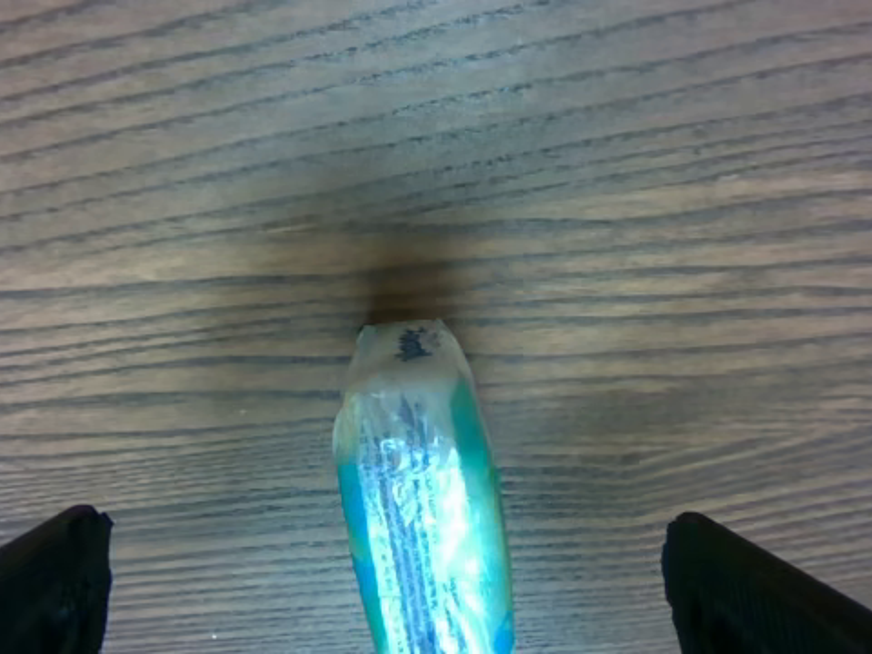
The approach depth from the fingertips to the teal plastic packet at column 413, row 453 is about 1.5 centimetres.
